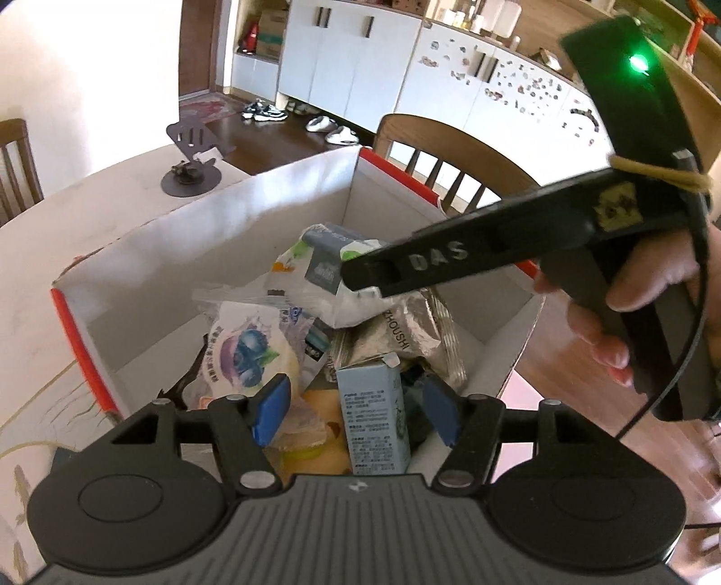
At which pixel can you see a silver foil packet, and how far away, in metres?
(406, 333), 0.241 metres

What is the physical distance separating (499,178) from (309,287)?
0.536 metres

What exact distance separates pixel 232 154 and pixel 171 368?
192.4cm

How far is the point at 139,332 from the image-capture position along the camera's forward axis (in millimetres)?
217

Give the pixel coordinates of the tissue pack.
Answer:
(334, 279)

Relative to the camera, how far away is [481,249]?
10.7 centimetres

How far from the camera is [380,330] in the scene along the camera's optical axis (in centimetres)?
24.3

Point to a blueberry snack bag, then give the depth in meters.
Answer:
[248,351], 0.174 meters

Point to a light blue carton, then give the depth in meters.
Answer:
(374, 428), 0.183 meters

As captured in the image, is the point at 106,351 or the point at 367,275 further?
the point at 106,351

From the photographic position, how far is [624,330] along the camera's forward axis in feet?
0.382

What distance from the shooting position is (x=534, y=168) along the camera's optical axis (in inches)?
57.31

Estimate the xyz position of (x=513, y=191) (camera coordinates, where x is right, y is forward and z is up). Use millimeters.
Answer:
(308, 595, 214)

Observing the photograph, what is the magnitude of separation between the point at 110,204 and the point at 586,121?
5.744 feet

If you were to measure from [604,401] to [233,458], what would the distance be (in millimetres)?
1817

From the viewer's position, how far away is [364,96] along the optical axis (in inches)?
70.51

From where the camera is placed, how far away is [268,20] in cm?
176.9

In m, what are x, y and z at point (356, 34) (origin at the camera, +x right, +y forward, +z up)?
(-0.005, 1.538, 1.565)

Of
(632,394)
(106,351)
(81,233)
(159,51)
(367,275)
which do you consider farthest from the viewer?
(632,394)

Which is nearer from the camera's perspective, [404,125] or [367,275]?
[367,275]

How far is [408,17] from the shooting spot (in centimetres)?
132.0
